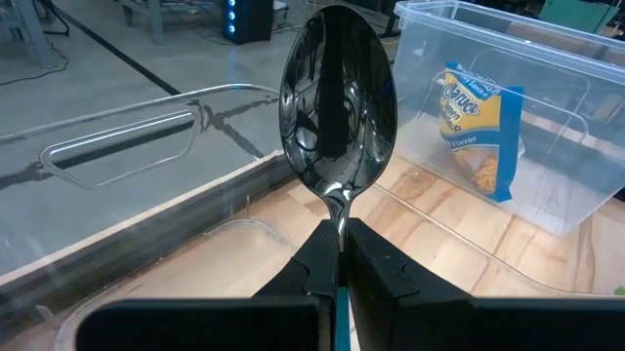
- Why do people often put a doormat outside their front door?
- It lets people wipe dirt and water off their shoes before going inside.
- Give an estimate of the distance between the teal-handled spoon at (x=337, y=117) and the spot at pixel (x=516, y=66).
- approximately 22.1 centimetres
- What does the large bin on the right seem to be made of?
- It seems to be made of clear plastic.
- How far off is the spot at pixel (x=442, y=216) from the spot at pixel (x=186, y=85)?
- approximately 236.5 centimetres
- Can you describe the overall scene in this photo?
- A black gripper holds a shiny spoon upright in front of the camera, above a wooden surface with clear plastic containers. One clear bin at the right has a blue and yellow snack bag inside. A grey floor with dark lines and some equipment can be seen in the background.
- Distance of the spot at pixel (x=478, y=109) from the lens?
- approximately 28.7 centimetres
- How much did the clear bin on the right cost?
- Can't tell from the photo.
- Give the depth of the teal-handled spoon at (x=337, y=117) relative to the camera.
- approximately 10.8 centimetres
